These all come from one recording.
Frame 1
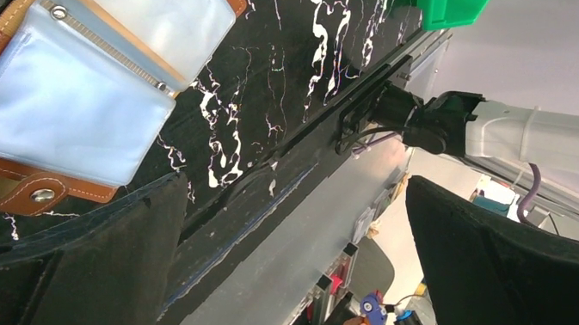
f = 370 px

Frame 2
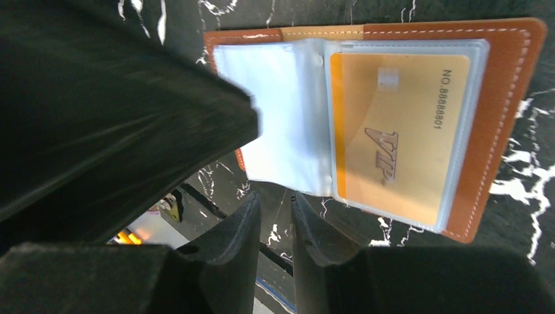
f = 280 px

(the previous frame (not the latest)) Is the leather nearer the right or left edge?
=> Left.
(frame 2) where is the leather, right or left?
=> Right.
